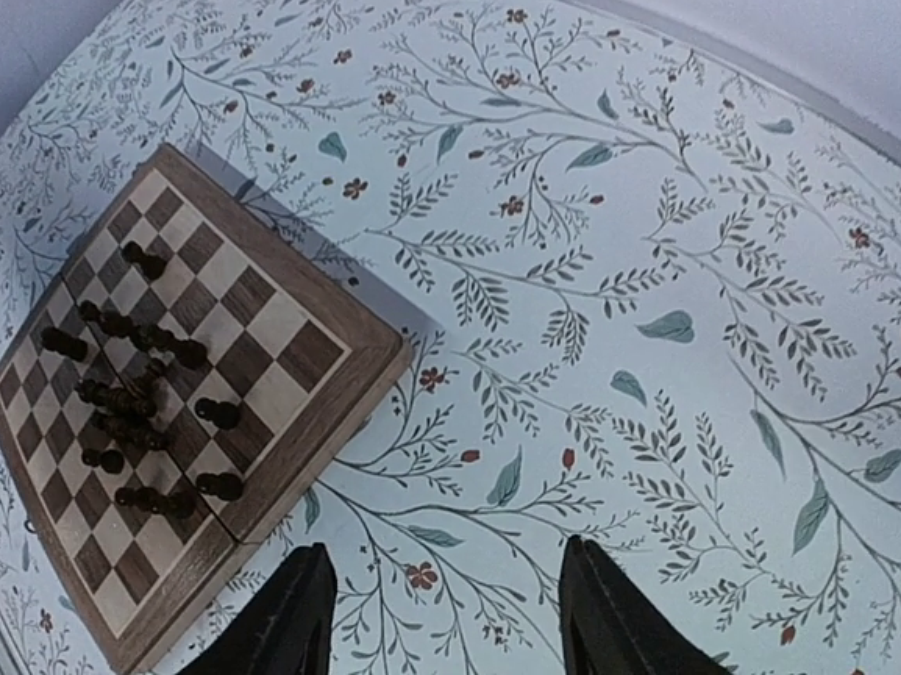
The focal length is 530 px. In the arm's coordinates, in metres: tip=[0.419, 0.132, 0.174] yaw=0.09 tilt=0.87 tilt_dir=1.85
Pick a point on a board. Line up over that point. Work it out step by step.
Board: pixel (306, 361)
Going straight down, the gripper lands at: (519, 532)
Error right in the picture ≈ -0.107 m
Error up in the picture ≈ 0.092 m
Picture right, in the arm's axes = (cos(yaw), sin(yaw)) = (cos(0.09), sin(0.09)) = (0.996, 0.090)
Picture up, in the arm's axes = (-sin(yaw), cos(yaw)) = (-0.090, 0.996)
Move = error right × picture right + error up × picture up = -0.107 × (0.996, 0.090) + 0.092 × (-0.090, 0.996) = (-0.115, 0.082) m
New position = tip + move = (0.419, 0.132) + (-0.115, 0.082) = (0.304, 0.214) m
Length of the move = √((-0.115)² + 0.082²) = 0.141 m
Lined up before the move (within 0.02 m)? 0.141 ≥ 0.02, so no
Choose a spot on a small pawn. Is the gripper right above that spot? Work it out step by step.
Small pawn: pixel (56, 339)
Going straight down, the gripper lands at: (519, 532)
Error right in the picture ≈ -0.298 m
Error up in the picture ≈ 0.109 m
Picture right, in the arm's axes = (cos(yaw), sin(yaw)) = (cos(0.09), sin(0.09)) = (0.996, 0.090)
Picture up, in the arm's axes = (-sin(yaw), cos(yaw)) = (-0.090, 0.996)
Move = error right × picture right + error up × picture up = -0.298 × (0.996, 0.090) + 0.109 × (-0.090, 0.996) = (-0.307, 0.082) m
New position = tip + move = (0.419, 0.132) + (-0.307, 0.082) = (0.112, 0.214) m
Length of the move = √((-0.307)² + 0.082²) = 0.318 m
Lined up (within 0.02 m)? 0.318 ≥ 0.02, so no
